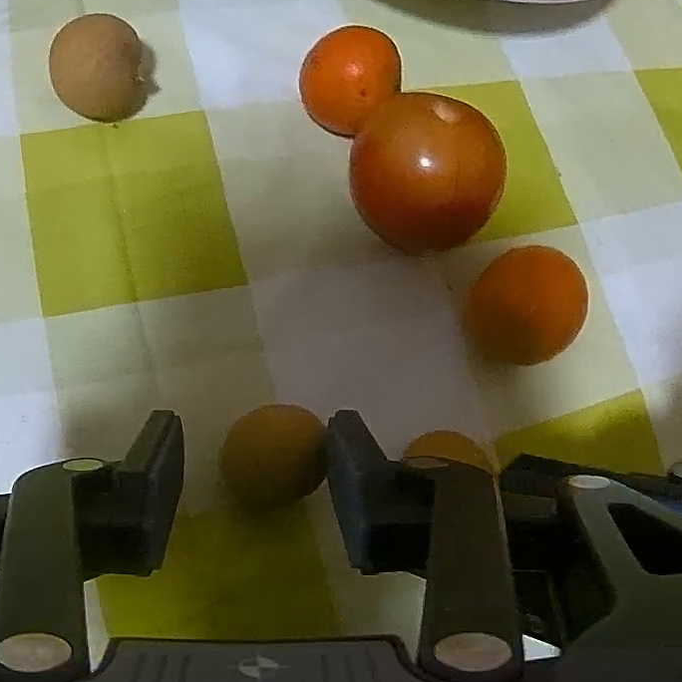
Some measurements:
- If this photo were flipped horizontally, which side would the small brown fruit at (x=96, y=56) be on, left or right? Answer in JSON.
- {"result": "right"}
- Would a robot be mistaken if it reported that the large red tomato at (x=428, y=165) appears left of the small brown fruit at (x=96, y=56) in the camera image? Answer in JSON.
- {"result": "yes"}
